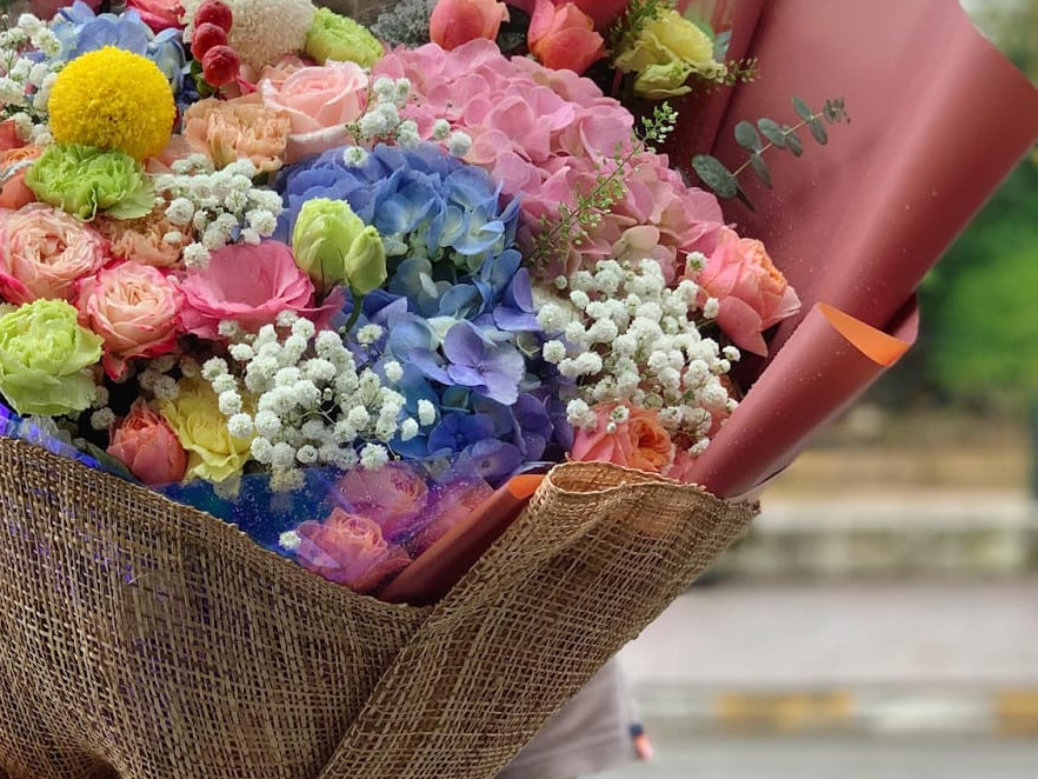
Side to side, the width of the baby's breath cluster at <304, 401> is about 0.10 metres.
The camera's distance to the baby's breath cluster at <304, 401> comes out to 1.80 metres.
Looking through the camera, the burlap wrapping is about 1.86 metres away.
